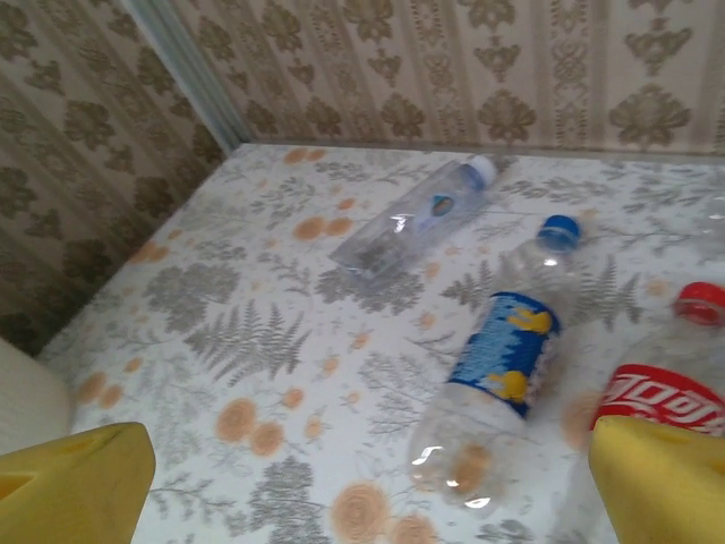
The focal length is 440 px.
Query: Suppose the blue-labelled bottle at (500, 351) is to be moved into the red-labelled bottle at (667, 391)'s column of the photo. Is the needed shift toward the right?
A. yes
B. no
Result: A. yes
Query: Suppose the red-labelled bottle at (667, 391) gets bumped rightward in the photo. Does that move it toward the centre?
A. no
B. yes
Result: A. no
